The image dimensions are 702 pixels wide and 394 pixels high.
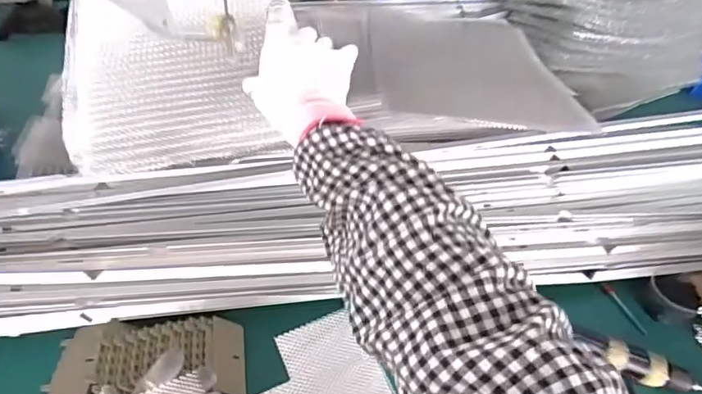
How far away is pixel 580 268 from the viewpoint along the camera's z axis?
2.183ft

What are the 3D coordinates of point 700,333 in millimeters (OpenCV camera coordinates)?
(413, 162, 637)

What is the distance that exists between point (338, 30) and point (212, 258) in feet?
1.394

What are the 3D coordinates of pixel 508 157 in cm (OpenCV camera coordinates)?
(21.6, -5.5, 72.4)

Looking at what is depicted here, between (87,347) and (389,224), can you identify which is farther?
(87,347)

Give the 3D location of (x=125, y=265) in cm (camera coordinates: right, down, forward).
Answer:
(-23.9, 7.3, 52.5)

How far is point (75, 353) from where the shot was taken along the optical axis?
0.529m

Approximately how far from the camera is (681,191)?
771 mm

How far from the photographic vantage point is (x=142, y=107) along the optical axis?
20.63 inches

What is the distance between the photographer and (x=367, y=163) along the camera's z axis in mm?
372

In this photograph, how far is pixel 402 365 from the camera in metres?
0.293

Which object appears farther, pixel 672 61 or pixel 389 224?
pixel 672 61

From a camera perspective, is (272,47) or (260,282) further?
(260,282)

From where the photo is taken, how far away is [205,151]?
0.562m

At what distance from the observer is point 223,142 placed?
22.21 inches

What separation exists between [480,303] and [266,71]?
290 mm

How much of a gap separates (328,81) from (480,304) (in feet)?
0.898

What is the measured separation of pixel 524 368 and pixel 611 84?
85.0 centimetres

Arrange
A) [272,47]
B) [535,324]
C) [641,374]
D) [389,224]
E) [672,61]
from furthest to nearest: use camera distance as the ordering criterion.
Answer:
[672,61]
[641,374]
[272,47]
[389,224]
[535,324]

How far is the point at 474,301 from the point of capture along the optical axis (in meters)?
0.295

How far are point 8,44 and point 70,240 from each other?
680 millimetres

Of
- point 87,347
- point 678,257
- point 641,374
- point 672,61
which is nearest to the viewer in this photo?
point 87,347

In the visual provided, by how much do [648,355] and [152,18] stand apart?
60.8 cm
